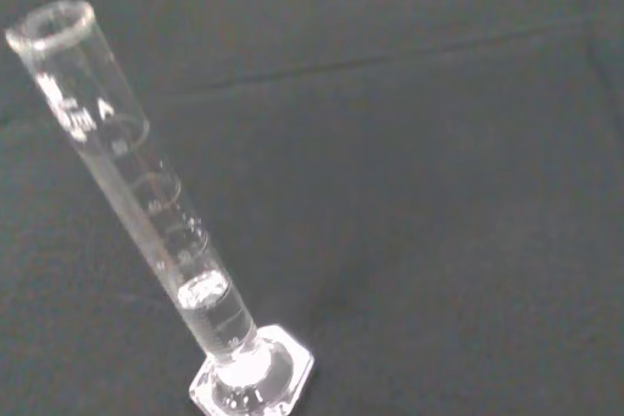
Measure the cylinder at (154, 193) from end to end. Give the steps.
Actual span ≈ 16.2 cm
Edges: (39, 8), (248, 344)
Apparent span = √((248 − 39)² + (344 − 8)²) = 396 px
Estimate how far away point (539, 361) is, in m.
0.346
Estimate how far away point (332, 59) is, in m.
0.566
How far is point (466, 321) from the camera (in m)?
0.370
